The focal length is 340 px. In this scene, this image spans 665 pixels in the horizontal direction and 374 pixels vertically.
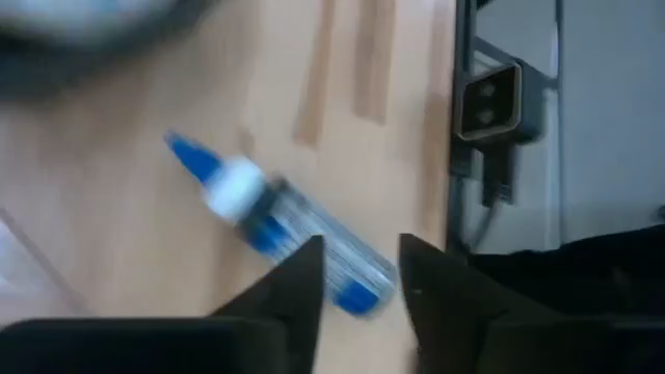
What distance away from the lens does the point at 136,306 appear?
148 millimetres

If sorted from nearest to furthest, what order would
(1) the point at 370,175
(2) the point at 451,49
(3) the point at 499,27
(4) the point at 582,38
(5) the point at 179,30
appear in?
(5) the point at 179,30, (1) the point at 370,175, (2) the point at 451,49, (3) the point at 499,27, (4) the point at 582,38

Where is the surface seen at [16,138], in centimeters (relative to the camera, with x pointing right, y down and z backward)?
(-13.0, -2.1, -13.6)

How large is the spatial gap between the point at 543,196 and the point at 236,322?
5.873 feet

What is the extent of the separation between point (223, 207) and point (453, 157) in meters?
0.159

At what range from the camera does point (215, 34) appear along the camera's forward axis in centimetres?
17.7

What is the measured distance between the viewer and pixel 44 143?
0.458 ft

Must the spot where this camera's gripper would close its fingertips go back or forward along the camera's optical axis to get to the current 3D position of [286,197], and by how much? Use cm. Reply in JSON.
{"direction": "forward", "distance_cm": 4.5}

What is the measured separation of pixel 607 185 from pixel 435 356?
2247 millimetres

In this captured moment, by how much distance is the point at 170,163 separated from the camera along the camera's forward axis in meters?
0.161

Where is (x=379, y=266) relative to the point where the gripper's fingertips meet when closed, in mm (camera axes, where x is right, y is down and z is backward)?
(13, 20, -64)

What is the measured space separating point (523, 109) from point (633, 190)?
2362 mm

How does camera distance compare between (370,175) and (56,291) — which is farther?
(370,175)

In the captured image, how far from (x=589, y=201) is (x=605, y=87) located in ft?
2.393

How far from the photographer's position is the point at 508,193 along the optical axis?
20.9 centimetres

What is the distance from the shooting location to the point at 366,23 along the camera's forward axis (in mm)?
224

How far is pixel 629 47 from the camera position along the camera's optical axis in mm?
2115

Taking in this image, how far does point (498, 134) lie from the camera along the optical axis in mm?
195

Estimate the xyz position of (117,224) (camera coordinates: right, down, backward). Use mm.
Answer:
(-96, 15, -148)

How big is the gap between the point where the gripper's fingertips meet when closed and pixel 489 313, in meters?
0.053

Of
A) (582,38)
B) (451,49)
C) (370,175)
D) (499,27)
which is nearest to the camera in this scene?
(370,175)

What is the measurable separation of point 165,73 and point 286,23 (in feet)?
0.248

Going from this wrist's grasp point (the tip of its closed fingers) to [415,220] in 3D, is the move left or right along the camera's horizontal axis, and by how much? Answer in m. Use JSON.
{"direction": "right", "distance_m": 0.043}

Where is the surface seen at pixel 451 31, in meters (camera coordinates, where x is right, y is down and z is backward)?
(0.091, -0.124, -0.261)

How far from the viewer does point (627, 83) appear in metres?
2.048

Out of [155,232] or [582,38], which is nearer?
[155,232]

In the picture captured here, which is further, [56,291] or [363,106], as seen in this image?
[363,106]
